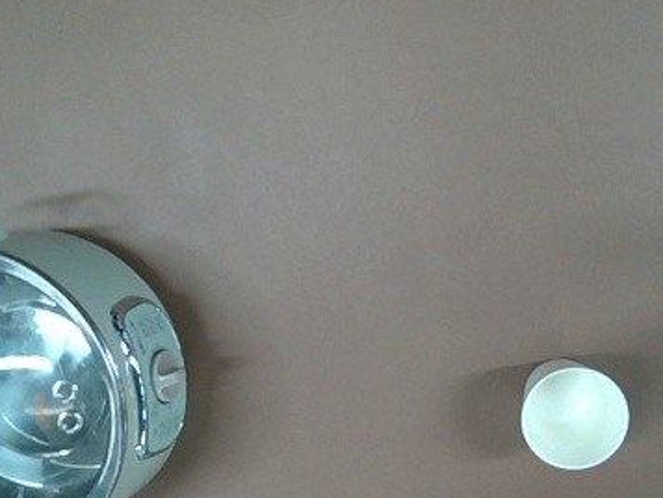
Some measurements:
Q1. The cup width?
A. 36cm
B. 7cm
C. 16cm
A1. B

